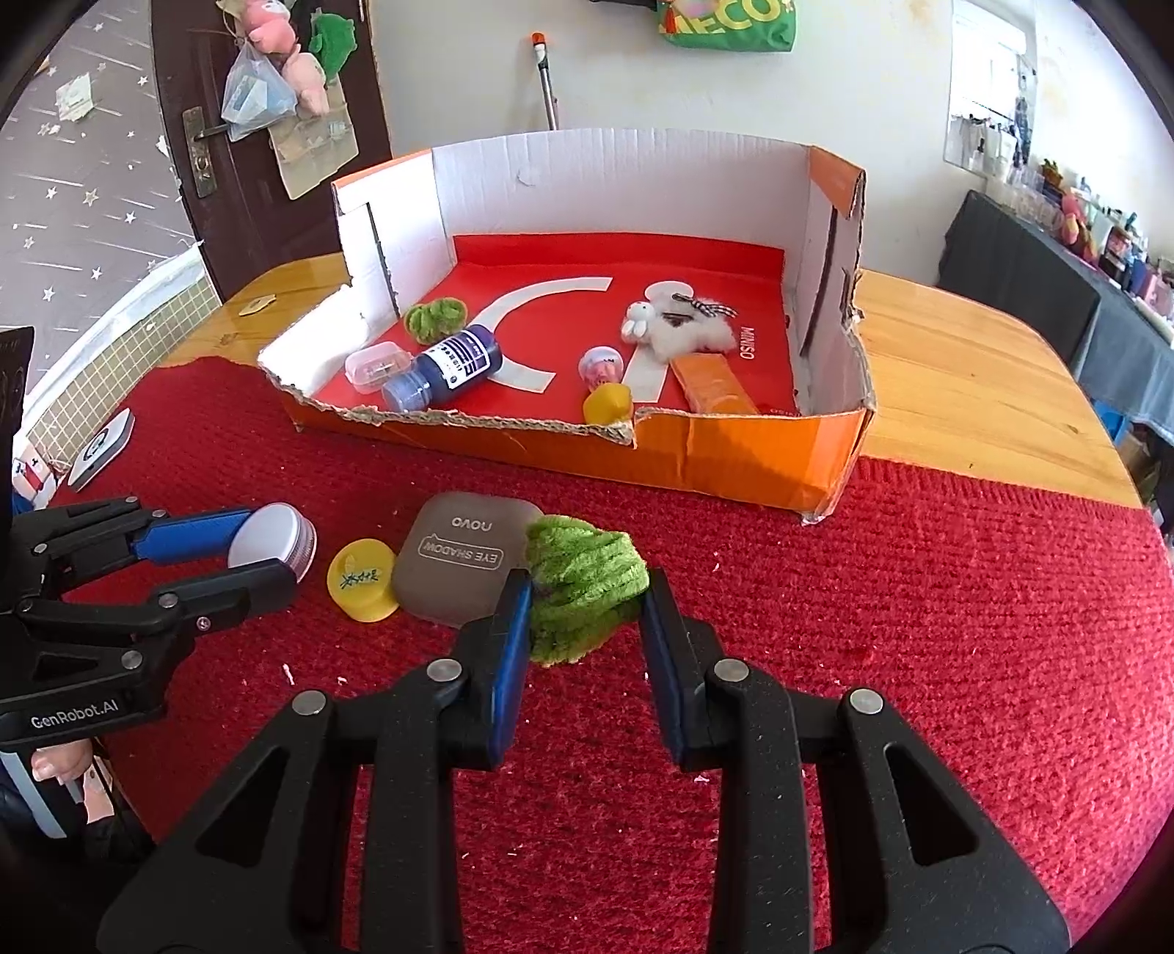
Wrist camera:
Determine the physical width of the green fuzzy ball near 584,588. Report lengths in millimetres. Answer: Just about 28 mm.
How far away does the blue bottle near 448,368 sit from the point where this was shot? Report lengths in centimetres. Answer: It's about 19.4 cm away.
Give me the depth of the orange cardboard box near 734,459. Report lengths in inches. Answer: I'd say 5.2 in.
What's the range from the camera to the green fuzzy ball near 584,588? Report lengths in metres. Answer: About 0.105 m from the camera.
